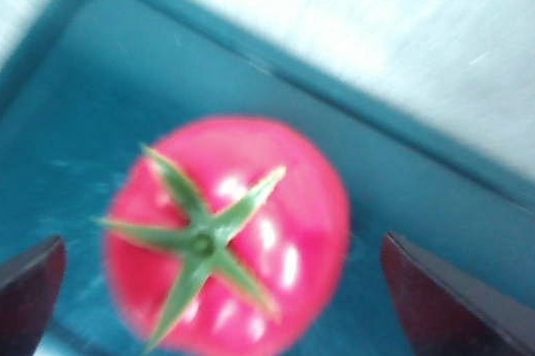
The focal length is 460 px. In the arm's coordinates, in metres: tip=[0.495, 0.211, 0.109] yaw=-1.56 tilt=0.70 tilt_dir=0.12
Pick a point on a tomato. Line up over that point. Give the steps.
Tomato: at (226, 241)
Going straight down, the gripper lands at: (227, 248)
Offset right in the picture ≈ 0.000 m
Offset up in the picture ≈ 0.002 m
Picture right, in the arm's axes = (cos(yaw), sin(yaw)) = (cos(-1.56), sin(-1.56)) = (0.011, -1.000)
Picture up, in the arm's axes = (-sin(yaw), cos(yaw)) = (1.000, 0.011)
Move = offset right · picture right + offset up · picture up = 0.000 · (0.011, -1.000) + 0.002 · (1.000, 0.011) = (0.002, 0.000) m
Target = tip + move = (0.495, 0.211) + (0.002, 0.000) = (0.497, 0.211) m
Distance to move = √(0.002² + 0.000²) = 0.002 m
Lined up before the move (within 0.02 m)? 0.002 < 0.02, so yes
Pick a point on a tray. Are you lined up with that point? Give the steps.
Tray: at (43, 130)
Going straight down, the gripper lands at: (227, 248)
Offset right in the picture ≈ -0.084 m
Offset up in the picture ≈ 0.055 m
Picture right, in the arm's axes = (cos(yaw), sin(yaw)) = (cos(-1.56), sin(-1.56)) = (0.011, -1.000)
Picture up, in the arm's axes = (-sin(yaw), cos(yaw)) = (1.000, 0.011)
Move = offset right · picture right + offset up · picture up = -0.084 · (0.011, -1.000) + 0.055 · (1.000, 0.011) = (0.054, 0.085) m
Target = tip + move = (0.495, 0.211) + (0.054, 0.085) = (0.549, 0.296) m
Distance to move = √(0.054² + 0.085²) = 0.101 m
Lined up (within 0.02 m)? 0.101 ≥ 0.02, so no
